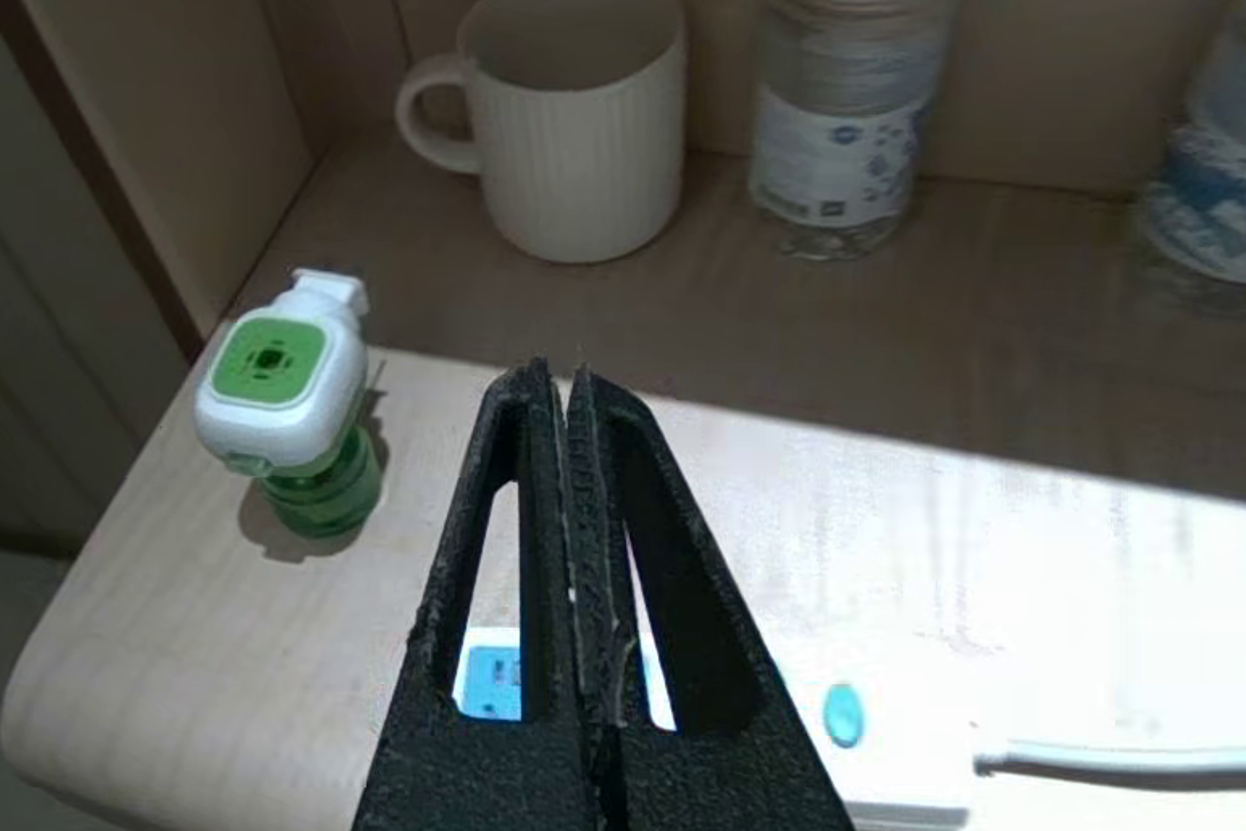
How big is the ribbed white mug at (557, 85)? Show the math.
True span ≈ 11.7 cm
Edges: (475, 5), (676, 201)
Apparent span = √((676 − 475)² + (201 − 5)²) = 281 px
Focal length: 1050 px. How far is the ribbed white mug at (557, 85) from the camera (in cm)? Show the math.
Distance = focal length × true span ÷ apparent span = 1050 × 11.7 ÷ 281 = 43.7 cm
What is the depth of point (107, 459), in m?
1.031
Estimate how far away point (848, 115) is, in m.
0.380
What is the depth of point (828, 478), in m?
0.380
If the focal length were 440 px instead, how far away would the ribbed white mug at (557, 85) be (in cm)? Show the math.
Distance = focal length × true span ÷ apparent span = 440 × 11.7 ÷ 281 = 18.3 cm
